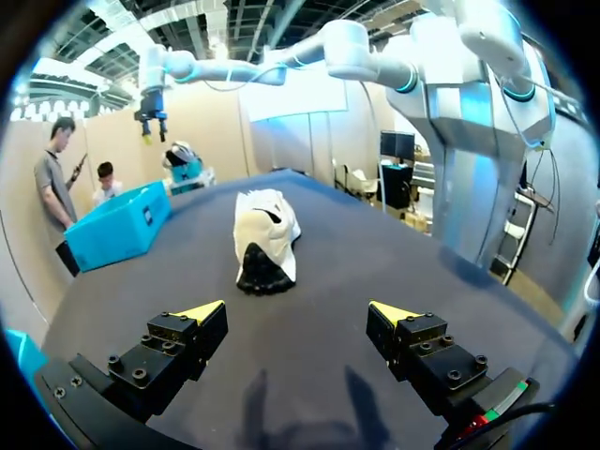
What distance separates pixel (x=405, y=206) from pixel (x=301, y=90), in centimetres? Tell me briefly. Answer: From pixel (x=405, y=206) to pixel (x=301, y=90) it is 193.1 cm.
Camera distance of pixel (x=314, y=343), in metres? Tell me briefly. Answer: Measured from the camera, pixel (x=314, y=343) is 0.202 m away.
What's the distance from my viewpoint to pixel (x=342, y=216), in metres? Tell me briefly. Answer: The estimated depth of pixel (x=342, y=216) from the camera is 0.506 m.
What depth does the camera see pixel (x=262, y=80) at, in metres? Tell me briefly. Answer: The distance between the lens and pixel (x=262, y=80) is 0.619 m.
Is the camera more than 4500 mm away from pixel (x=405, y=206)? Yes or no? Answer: no
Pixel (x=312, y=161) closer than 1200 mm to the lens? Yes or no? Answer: no
